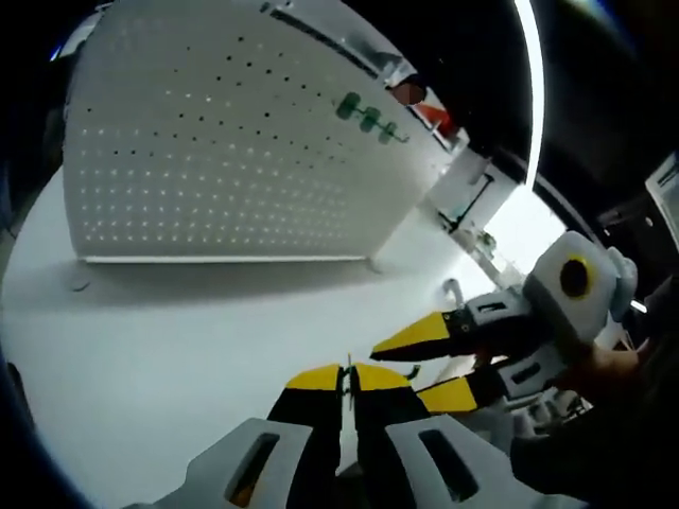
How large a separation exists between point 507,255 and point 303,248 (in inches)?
208.52

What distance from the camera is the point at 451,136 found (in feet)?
12.578

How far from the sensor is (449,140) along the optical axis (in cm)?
382.8

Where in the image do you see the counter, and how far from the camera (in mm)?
(159, 339), 203 mm

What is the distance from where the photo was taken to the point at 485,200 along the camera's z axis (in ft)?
14.475

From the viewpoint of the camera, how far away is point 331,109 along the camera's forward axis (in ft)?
0.863

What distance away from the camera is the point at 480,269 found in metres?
1.634

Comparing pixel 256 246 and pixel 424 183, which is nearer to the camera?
pixel 256 246

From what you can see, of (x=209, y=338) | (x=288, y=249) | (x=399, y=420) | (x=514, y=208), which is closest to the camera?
(x=399, y=420)

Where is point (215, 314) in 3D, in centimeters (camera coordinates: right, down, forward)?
(-18.4, 8.0, 28.5)

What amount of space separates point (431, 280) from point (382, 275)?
291 millimetres

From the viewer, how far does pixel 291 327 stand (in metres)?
0.347

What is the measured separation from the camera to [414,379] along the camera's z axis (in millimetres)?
392

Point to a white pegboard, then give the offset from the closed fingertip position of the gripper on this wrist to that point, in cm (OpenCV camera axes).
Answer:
[224, 148], offset (-14.4, -18.7, 10.3)

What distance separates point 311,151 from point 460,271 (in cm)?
117.2

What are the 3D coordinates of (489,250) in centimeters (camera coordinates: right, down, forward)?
(248.7, -14.5, 323.2)

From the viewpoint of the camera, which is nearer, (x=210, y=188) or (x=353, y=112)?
(x=210, y=188)

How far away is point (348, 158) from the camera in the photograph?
349 millimetres

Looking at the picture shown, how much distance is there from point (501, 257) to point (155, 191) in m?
5.528
